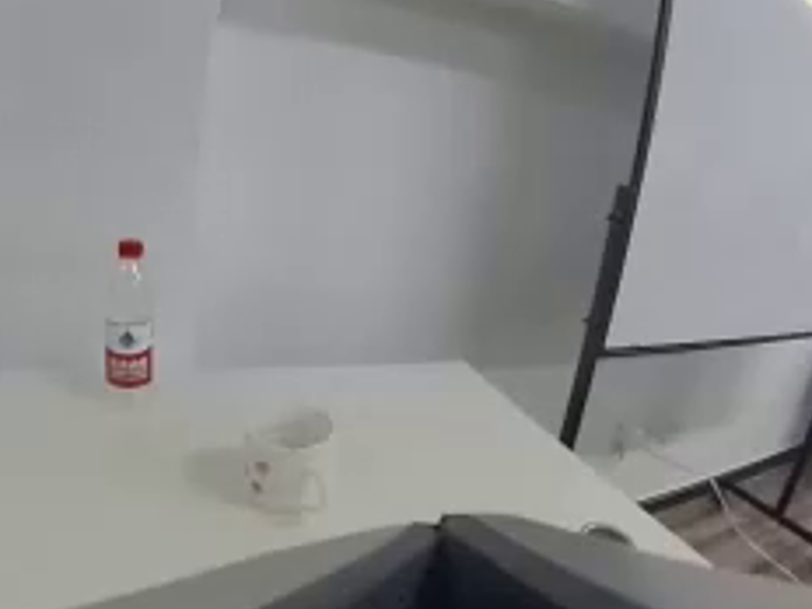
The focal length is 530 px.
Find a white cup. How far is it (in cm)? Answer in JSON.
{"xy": [288, 456], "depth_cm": 47.8}
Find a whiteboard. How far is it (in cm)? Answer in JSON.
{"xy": [771, 113], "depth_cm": 100.3}
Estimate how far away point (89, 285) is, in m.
0.694
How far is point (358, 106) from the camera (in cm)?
95.9
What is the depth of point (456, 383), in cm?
89.3
